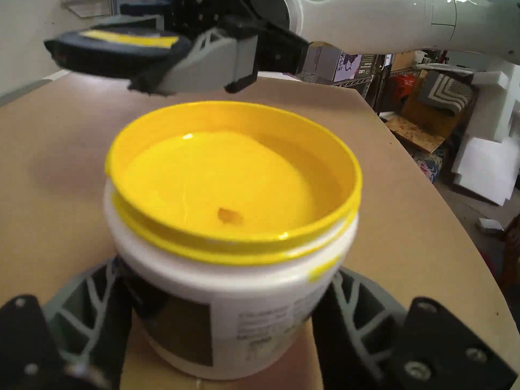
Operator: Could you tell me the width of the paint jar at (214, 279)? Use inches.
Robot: About 2.6 inches
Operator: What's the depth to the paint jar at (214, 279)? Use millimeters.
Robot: About 59 millimeters
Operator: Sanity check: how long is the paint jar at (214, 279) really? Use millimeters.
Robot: About 107 millimeters
